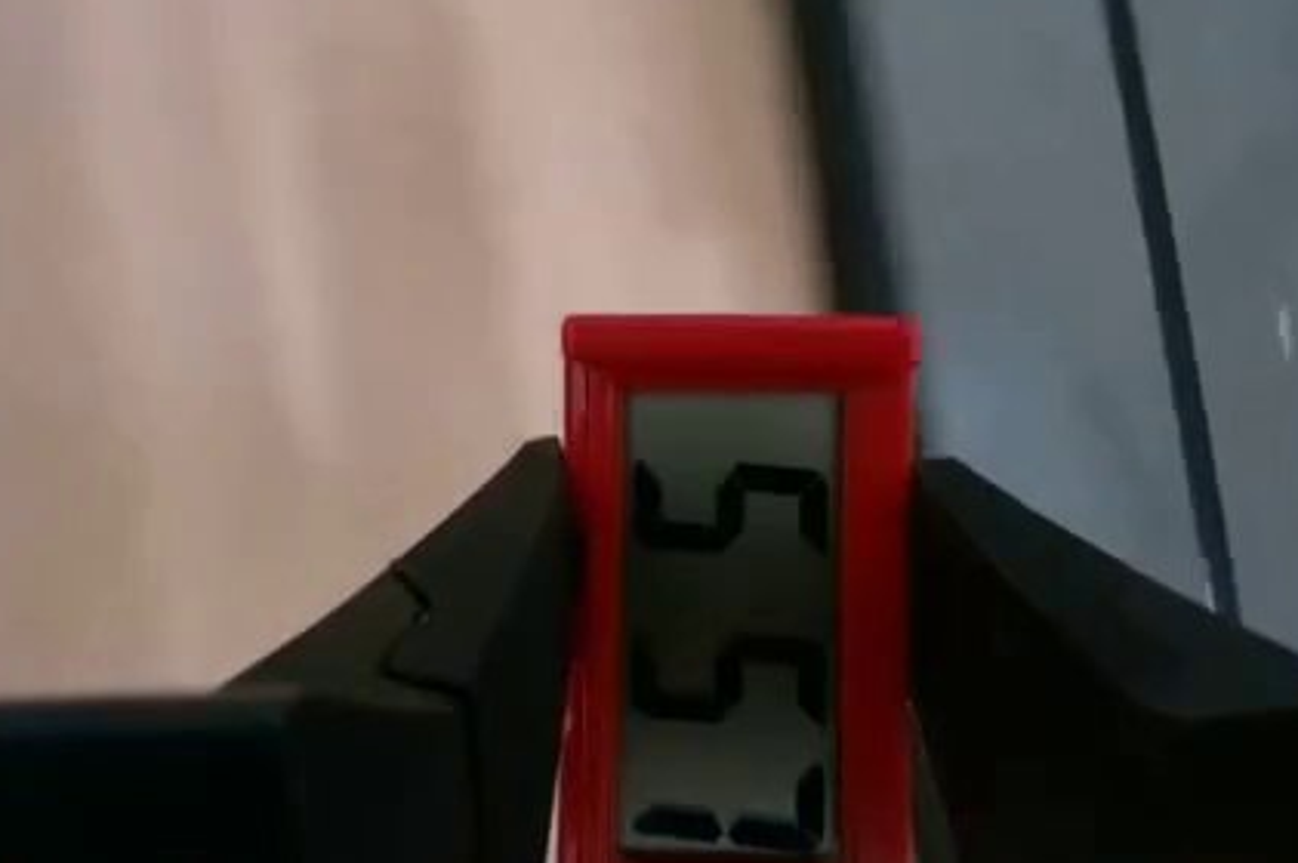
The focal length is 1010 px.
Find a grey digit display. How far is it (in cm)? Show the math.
Position in the image: (729, 494)
Endpoints: (625, 625), (834, 627)
Size in pixels = sqrt((834 - 625)**2 + (627 - 625)**2) = 209 px
True size ~ 2.0 cm
Distance = focal length * true size / size in pixels = 1010 * 2.0 / 209 = 9.7 cm
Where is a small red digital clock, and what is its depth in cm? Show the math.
Position in the image: (744, 414)
Endpoints: (585, 596), (906, 599)
Size in pixels = sqrt((906 - 585)**2 + (599 - 596)**2) = 321 px
True size ~ 3.0 cm
Distance = focal length * true size / size in pixels = 1010 * 3.0 / 321 = 9.4 cm
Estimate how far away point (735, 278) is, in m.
0.298
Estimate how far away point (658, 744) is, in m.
0.094
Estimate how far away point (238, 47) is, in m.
0.243
